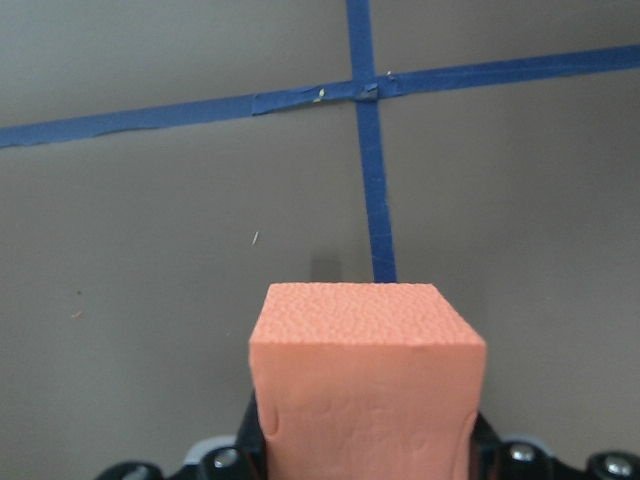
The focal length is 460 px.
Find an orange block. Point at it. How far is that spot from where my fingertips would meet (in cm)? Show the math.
Where the fingertips would meet: pixel (356, 408), depth ≈ 16.0 cm
Orange block: pixel (367, 370), depth ≈ 12.7 cm
Ahead = object depth - fingertip depth = 12.7 - 16.0 = -3.3 cm
Right of the fingertips ≈ 0.0 cm
Down from the fingertips ≈ -2.3 cm
Straight-line distance = √(ahead² + right² + down²) = √((-3.3)² + 0.0² + (-2.3)²) = 4.0 cm
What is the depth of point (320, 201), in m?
0.20
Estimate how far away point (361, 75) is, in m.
0.20
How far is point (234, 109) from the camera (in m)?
0.21
